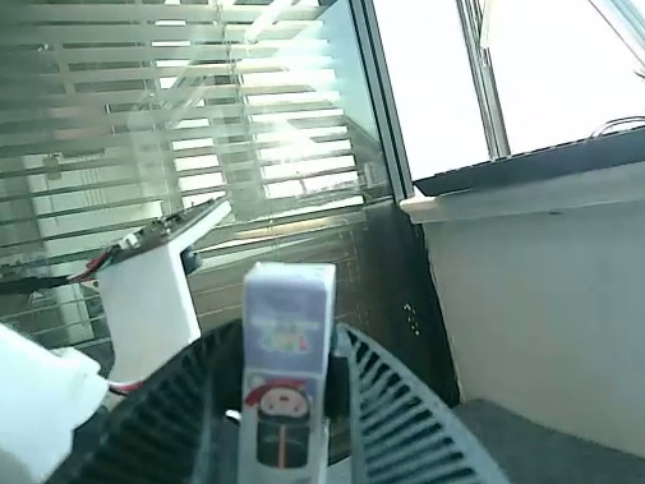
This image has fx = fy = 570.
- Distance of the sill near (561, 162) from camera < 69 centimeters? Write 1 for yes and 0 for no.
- 1
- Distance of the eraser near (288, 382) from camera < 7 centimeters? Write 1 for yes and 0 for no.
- 0
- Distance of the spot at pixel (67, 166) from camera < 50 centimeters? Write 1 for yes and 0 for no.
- 0
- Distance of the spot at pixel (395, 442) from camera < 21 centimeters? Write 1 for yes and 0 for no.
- 1
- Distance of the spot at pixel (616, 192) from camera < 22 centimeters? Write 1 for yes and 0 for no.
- 0
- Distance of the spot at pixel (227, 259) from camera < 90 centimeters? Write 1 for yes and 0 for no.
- 1
